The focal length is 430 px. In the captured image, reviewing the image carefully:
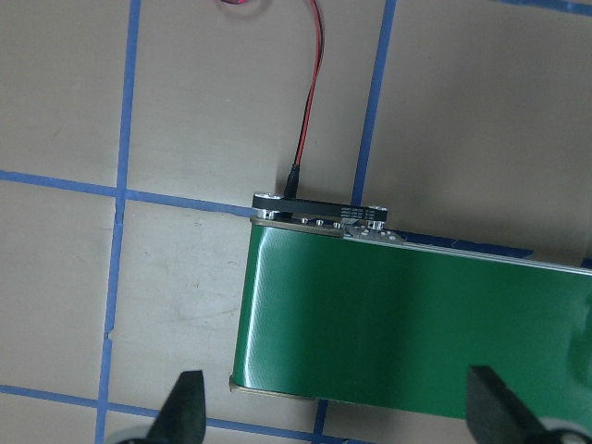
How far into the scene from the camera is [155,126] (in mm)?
428

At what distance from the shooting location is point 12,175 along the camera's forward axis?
43.9 centimetres

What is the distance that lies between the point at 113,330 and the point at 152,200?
0.491 feet

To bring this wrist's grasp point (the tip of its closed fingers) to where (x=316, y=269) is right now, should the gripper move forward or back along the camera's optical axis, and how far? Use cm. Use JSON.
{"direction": "forward", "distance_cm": 21.2}

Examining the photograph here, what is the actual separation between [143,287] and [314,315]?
7.60 inches

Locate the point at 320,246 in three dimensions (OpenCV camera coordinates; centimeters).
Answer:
(1.9, 2.0, 36.9)

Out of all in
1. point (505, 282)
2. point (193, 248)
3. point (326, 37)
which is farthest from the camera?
point (193, 248)

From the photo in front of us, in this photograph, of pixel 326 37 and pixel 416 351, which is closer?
pixel 416 351

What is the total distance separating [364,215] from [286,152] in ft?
0.34

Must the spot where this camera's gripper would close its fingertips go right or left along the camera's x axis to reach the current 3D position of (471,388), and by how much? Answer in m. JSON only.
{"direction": "right", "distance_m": 0.045}

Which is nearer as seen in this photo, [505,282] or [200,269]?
[505,282]

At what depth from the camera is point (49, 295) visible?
1.500ft

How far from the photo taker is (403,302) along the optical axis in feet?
1.23

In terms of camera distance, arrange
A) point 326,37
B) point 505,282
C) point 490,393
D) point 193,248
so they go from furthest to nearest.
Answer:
point 193,248, point 326,37, point 505,282, point 490,393

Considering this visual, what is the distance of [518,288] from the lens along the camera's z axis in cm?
37.2

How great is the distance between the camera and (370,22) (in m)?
0.41

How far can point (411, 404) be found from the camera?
1.269ft

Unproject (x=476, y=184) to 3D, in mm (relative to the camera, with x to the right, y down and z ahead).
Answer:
(179, -39, 430)

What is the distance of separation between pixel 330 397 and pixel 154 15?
39.6 centimetres

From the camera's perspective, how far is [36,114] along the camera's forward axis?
1.407 feet

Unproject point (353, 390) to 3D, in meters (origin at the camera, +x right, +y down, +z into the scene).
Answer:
(0.050, 0.151, 0.387)

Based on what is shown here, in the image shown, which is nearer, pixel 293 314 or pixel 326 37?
pixel 293 314

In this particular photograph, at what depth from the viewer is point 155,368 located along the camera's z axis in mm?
467

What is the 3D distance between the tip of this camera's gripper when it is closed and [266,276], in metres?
0.22

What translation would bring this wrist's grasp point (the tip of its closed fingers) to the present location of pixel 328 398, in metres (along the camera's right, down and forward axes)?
(0.015, 0.101, 0.229)

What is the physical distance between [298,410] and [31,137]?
1.308ft

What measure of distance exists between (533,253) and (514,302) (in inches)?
3.60
